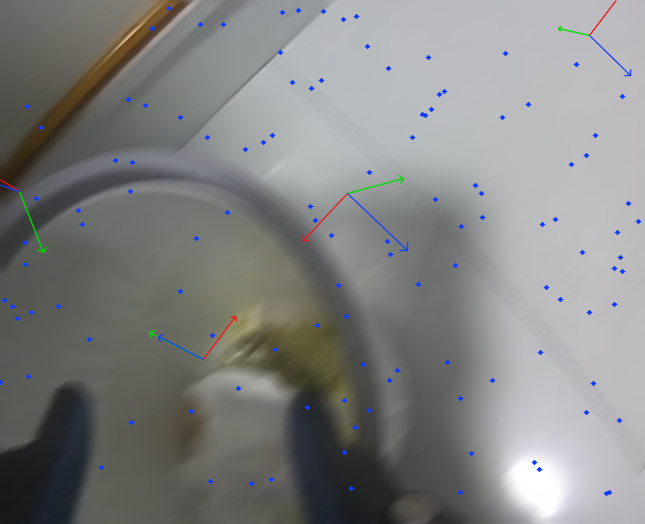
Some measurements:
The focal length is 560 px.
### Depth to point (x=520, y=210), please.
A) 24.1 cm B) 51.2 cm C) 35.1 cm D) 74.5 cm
C

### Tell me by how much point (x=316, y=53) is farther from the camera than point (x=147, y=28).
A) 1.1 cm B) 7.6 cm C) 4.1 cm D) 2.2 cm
B

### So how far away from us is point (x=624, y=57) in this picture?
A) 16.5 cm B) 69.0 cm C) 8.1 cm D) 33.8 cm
D

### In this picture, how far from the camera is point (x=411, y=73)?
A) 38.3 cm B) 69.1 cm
A

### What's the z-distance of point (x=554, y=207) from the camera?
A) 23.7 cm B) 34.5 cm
B

